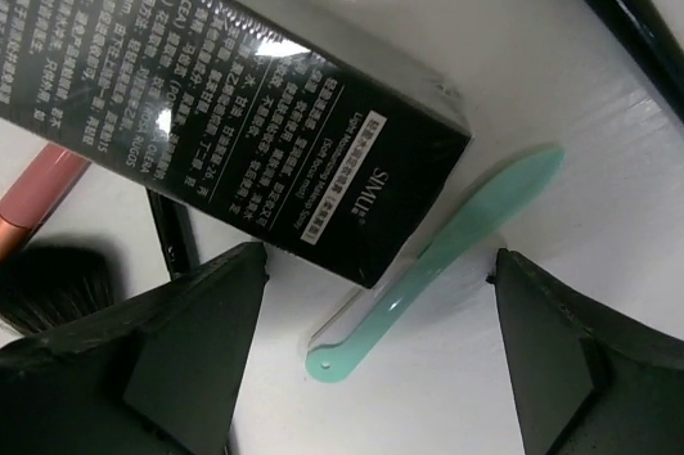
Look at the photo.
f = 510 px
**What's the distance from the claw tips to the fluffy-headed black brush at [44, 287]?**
Measured from the fingertips, the fluffy-headed black brush at [44, 287] is 9.6 cm away.

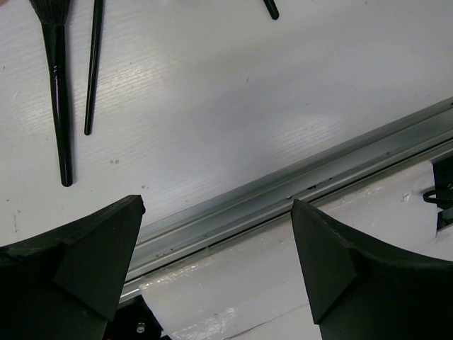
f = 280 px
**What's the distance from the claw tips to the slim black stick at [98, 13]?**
Measured from the fingertips, the slim black stick at [98, 13] is 21.6 cm away.

